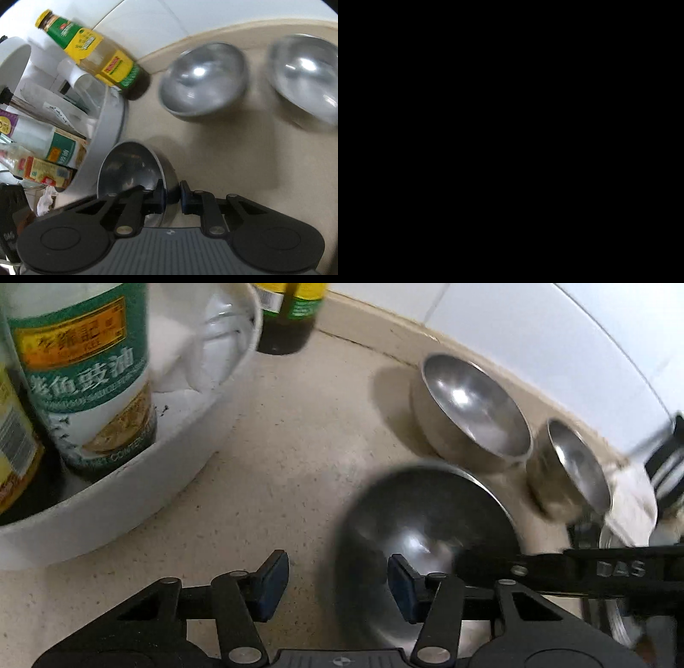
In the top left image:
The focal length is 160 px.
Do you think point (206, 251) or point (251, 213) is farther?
point (251, 213)

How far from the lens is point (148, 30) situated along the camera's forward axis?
0.756 ft

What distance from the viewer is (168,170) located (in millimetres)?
129

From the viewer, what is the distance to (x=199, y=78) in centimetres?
18.6

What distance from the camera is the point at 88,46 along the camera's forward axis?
7.69 inches

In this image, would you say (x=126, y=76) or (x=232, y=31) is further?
(x=126, y=76)

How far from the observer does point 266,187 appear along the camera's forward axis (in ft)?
0.420

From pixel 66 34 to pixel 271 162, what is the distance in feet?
1.094

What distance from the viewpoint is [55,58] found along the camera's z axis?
1.017ft

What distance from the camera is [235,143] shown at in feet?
0.540

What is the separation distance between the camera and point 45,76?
377 mm

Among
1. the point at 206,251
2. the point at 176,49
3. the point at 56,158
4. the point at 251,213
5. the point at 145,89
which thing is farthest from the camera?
the point at 145,89

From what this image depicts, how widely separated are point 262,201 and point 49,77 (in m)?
0.635

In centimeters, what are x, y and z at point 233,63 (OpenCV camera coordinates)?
(7.3, -9.4, 15.2)

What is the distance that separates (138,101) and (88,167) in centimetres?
16.3

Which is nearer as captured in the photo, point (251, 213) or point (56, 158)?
point (251, 213)

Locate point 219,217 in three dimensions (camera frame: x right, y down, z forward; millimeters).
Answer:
(23, 33, 65)

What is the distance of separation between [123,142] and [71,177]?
186 millimetres

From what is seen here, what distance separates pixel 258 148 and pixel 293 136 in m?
0.042

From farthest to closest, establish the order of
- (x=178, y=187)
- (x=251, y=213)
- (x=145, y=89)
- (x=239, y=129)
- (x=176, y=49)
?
1. (x=145, y=89)
2. (x=176, y=49)
3. (x=239, y=129)
4. (x=178, y=187)
5. (x=251, y=213)

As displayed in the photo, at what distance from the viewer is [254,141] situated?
0.499 ft

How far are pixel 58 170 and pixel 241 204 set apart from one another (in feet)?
0.992

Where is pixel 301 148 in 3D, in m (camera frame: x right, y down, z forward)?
(0.133, 0.001, 0.118)
